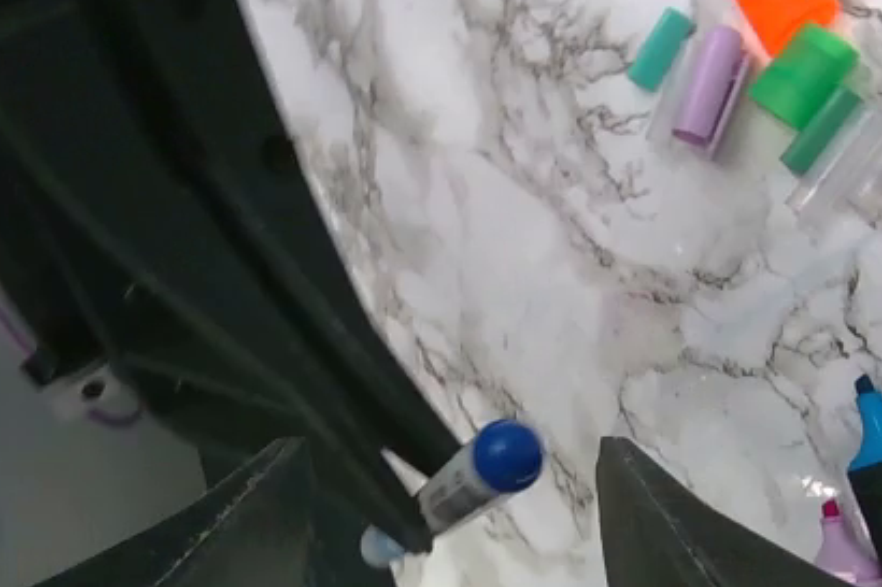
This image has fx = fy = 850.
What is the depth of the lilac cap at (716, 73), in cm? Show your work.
Actual size: about 4.1 cm
Endpoints: (688, 143), (734, 31)
Size in the image = sqrt((734 - 688)^2 + (143 - 31)^2) = 121 px
Distance from the camera = focal length * actual size / size in the image = 850 * 4.1 / 121 = 28.8 cm
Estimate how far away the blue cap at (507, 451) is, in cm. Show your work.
Actual size: about 1.1 cm
Endpoints: (507, 420), (507, 491)
Size in the image = 491 - 420 = 71 px
Distance from the camera = focal length * actual size / size in the image = 850 * 1.1 / 71 = 13.2 cm
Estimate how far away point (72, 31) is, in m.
0.143
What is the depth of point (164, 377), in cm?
19.4
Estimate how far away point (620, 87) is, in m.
0.345
